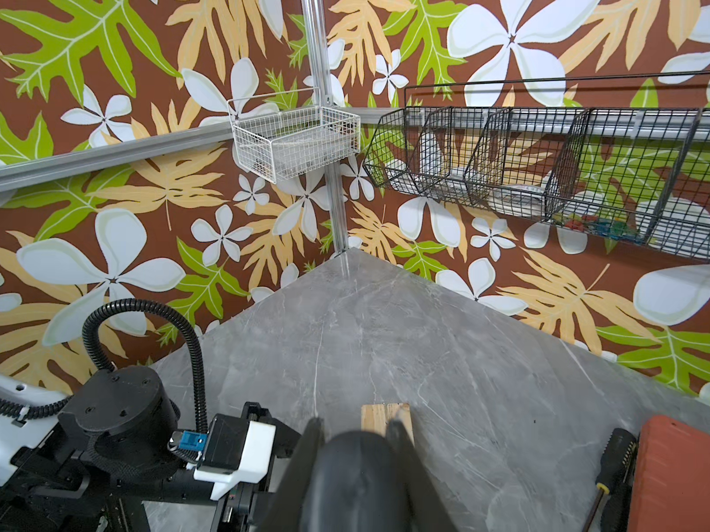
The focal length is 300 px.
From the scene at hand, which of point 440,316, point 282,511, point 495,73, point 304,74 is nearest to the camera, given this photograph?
point 282,511

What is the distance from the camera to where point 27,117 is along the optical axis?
17.83 inches

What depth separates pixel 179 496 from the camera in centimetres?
26.6

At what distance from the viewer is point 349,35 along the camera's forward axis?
27.36 inches

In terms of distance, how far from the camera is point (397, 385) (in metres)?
0.562

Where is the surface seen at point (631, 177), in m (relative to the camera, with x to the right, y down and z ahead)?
(0.415, -0.125, 0.454)

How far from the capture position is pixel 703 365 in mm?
492

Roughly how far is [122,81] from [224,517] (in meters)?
0.642

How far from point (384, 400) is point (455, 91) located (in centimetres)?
56.2

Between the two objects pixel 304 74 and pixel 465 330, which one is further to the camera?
pixel 304 74

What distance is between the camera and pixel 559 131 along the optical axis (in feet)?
1.528

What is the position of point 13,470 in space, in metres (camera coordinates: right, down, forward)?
(-0.285, 0.159, 0.245)

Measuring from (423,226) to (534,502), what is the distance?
0.548 meters

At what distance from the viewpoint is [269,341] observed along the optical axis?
2.260ft

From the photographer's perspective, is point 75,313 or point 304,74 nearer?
point 75,313

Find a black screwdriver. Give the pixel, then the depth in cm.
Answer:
(613, 464), 40.7 cm

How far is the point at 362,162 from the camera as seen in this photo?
0.837m

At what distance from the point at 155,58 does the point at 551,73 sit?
26.84 inches
